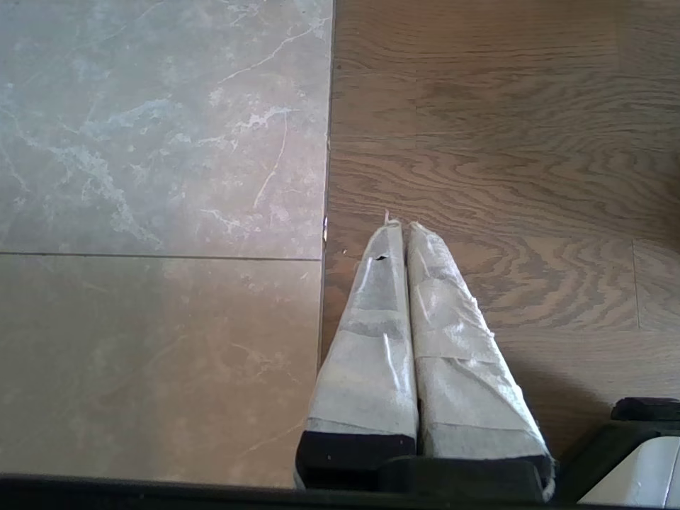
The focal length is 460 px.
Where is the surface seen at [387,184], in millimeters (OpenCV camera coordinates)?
(70, -104, 673)

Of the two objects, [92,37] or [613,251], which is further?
[92,37]

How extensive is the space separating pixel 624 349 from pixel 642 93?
0.384m

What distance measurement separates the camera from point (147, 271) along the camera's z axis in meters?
0.664

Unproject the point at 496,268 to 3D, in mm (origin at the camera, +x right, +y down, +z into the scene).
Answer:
(222, 20, 638)

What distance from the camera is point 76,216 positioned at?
27.19 inches

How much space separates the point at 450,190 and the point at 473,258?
0.104 metres

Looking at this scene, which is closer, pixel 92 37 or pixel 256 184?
pixel 256 184

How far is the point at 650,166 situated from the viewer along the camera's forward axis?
64.6 cm

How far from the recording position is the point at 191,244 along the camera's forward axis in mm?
669

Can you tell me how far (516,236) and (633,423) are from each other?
0.312 m

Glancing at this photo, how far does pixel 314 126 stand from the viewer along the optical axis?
0.699 meters

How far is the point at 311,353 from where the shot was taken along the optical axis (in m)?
0.625

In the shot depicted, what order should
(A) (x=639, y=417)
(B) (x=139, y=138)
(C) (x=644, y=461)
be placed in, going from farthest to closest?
(B) (x=139, y=138) > (A) (x=639, y=417) > (C) (x=644, y=461)

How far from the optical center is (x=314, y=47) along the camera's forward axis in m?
0.726

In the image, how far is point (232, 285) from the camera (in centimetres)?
65.2

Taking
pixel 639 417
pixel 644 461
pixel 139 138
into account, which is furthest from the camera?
pixel 139 138

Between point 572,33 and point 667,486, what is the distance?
0.640 metres

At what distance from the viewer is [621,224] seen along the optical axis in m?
0.635

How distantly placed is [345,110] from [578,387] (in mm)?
518

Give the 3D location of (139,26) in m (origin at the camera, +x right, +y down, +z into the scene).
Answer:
(-0.323, -0.368, 0.753)

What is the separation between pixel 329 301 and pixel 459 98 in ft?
1.195

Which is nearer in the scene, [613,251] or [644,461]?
[644,461]
